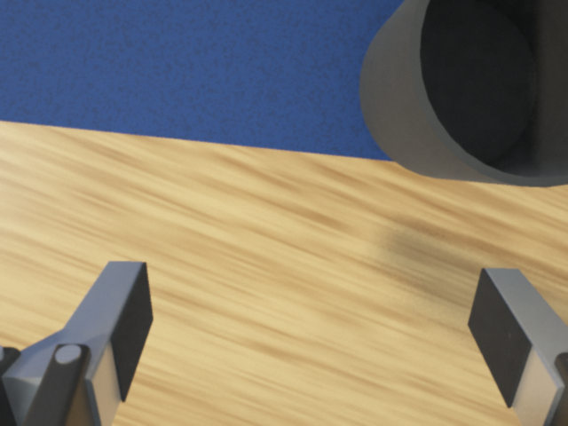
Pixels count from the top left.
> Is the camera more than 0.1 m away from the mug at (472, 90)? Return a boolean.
True
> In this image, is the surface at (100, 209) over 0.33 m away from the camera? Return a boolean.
False
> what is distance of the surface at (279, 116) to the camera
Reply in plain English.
Along the camera's viewing axis, the surface at (279, 116) is 0.230 m out.
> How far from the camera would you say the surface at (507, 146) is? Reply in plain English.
The surface at (507, 146) appears at a camera distance of 0.232 m.
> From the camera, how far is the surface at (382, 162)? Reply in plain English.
The camera depth at the surface at (382, 162) is 0.235 m.
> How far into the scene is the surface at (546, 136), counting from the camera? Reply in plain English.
The surface at (546, 136) appears at a camera distance of 0.208 m.
